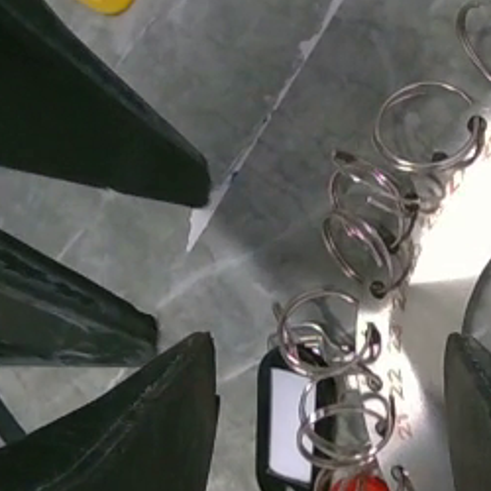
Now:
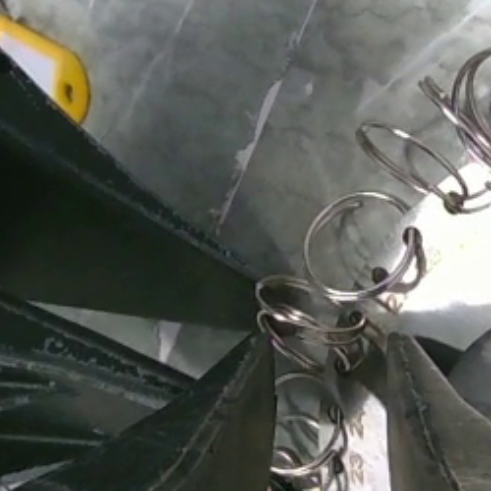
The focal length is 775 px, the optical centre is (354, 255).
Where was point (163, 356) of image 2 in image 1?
[192, 239]
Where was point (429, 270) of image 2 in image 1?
[490, 153]
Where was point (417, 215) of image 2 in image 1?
[483, 104]
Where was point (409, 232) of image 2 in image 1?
[474, 120]
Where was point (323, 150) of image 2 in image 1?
[392, 42]
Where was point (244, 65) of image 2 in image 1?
out of view
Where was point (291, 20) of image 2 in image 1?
out of view
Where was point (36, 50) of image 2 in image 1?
out of view
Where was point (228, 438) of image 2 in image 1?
on the gripper
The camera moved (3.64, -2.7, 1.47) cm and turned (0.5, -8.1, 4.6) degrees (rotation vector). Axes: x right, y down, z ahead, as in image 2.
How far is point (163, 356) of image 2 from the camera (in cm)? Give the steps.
In image 1: (192, 239)
Lens distortion: small
Corrected for the turn = (192, 239) rotated by (-0.5, 8.1, -4.6) degrees = (303, 254)
Shift in x = 303 - 163 = 140 px
Pixels from centre = 303 - 354 = -51 px
Depth = (focal length * move right - pixels from centre * move ahead) / shift = (775 * 3.64 - (-51) * 1.47) / 140 = (2821 - (-74.97)) / 140 = 2895.97 / 140 = 20.7 cm
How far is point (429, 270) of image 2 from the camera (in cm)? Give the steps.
In image 1: (490, 153)
Lens distortion: small
Corrected for the turn = (490, 153) rotated by (-0.5, 8.1, -4.6) degrees = (597, 141)
Shift in x = 597 - 429 = 168 px
Pixels from centre = 597 - 354 = 243 px
Depth = (focal length * move right - pixels from centre * move ahead) / shift = (775 * 3.64 - 243 * 1.47) / 168 = (2821 - 357.21) / 168 = 2463.79 / 168 = 14.7 cm
